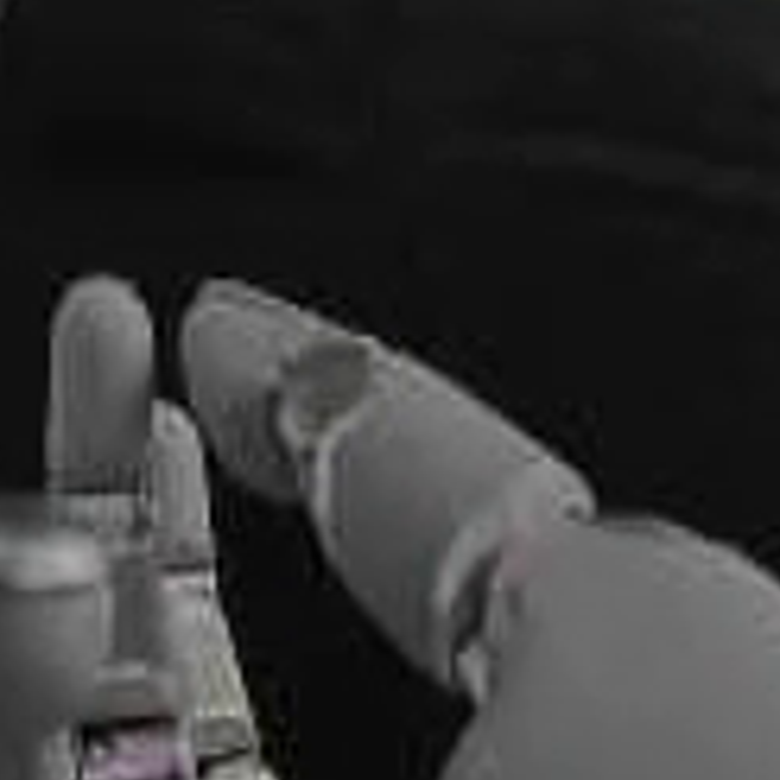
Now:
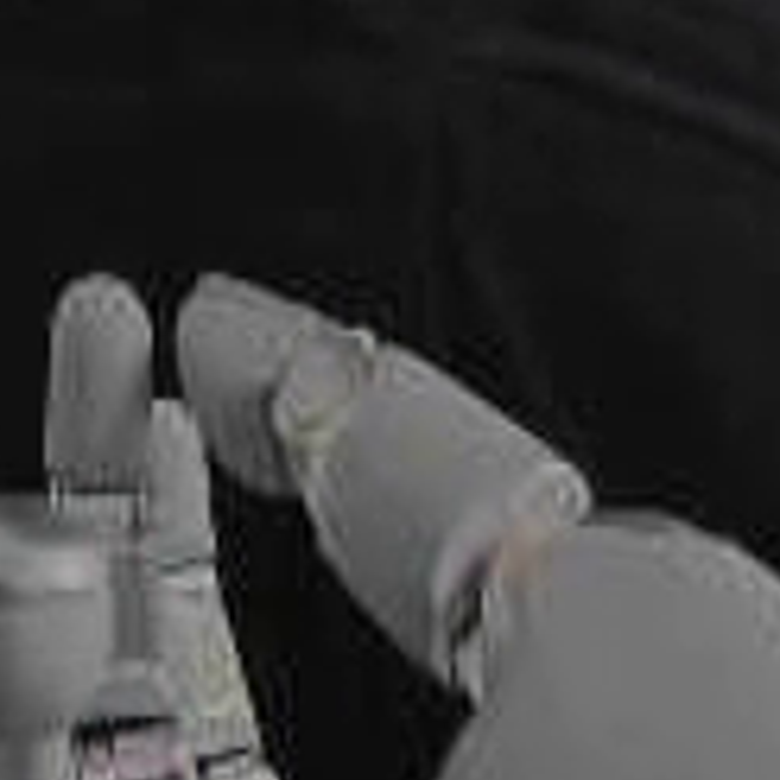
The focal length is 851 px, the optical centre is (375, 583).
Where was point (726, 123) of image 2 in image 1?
[683, 181]
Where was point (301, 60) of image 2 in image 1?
[260, 203]
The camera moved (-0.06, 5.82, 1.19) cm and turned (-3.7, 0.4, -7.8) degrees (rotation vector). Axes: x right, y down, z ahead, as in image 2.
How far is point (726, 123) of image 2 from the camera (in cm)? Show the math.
Same point in image 1: (683, 181)
Lens distortion: too large to triangulate
Estimated depth ≈ 115.2 cm
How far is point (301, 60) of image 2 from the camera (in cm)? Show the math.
Same point in image 1: (260, 203)
Lens distortion: too large to triangulate
Estimated depth ≈ 96.1 cm
